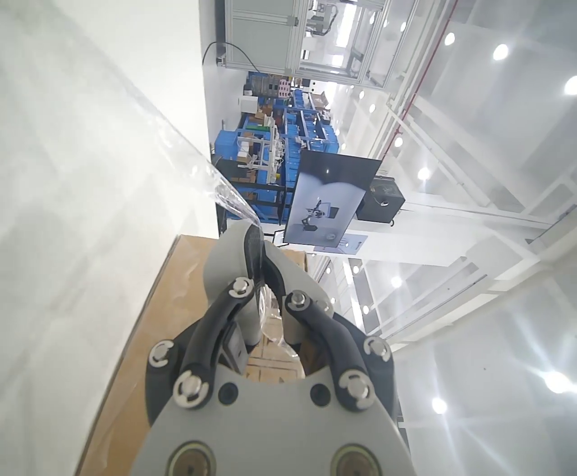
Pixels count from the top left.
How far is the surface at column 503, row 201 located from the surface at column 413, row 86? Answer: 2.79 metres
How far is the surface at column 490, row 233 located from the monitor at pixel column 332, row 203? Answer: 3.36 metres
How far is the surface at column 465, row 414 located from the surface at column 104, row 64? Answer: 5.60 metres
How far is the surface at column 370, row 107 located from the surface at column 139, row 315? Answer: 6.44 metres
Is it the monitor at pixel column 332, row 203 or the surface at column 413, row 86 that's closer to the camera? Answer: the monitor at pixel column 332, row 203
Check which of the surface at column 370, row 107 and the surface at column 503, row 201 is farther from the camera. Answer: the surface at column 370, row 107
